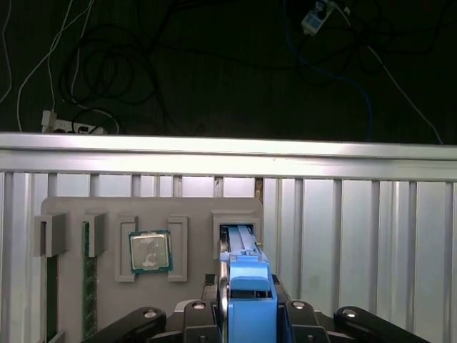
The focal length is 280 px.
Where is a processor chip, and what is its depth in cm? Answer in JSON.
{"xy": [151, 251], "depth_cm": 25.2}
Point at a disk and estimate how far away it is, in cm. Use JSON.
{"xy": [250, 289], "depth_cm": 12.5}
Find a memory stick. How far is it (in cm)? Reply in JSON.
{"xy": [89, 286], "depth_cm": 24.9}
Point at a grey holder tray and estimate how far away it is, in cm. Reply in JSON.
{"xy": [107, 211], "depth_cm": 25.9}
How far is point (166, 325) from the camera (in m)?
0.101
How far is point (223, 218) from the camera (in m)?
0.251
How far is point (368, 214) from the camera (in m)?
0.286
